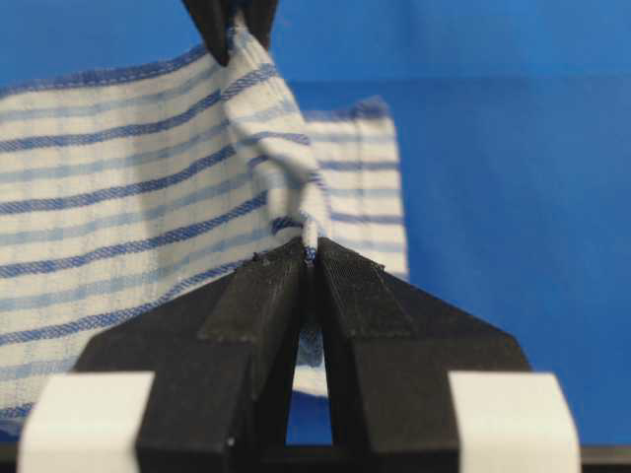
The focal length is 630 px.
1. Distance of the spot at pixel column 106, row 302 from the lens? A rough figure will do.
25 centimetres.
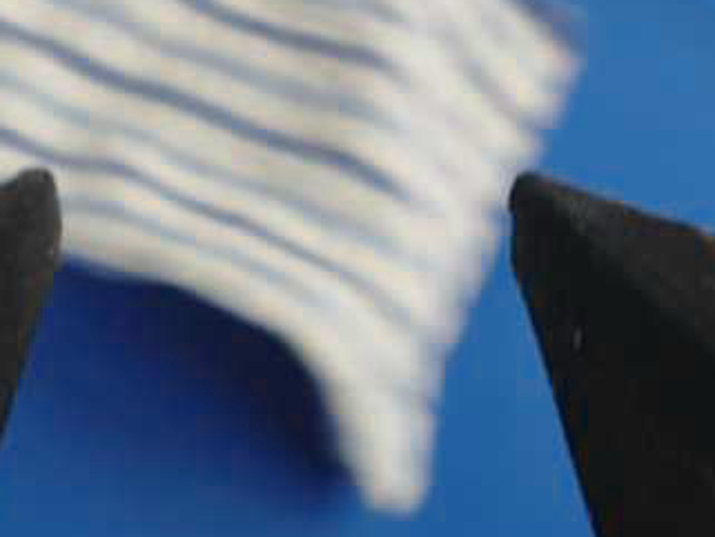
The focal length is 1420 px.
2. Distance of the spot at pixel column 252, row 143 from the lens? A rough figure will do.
30 centimetres.
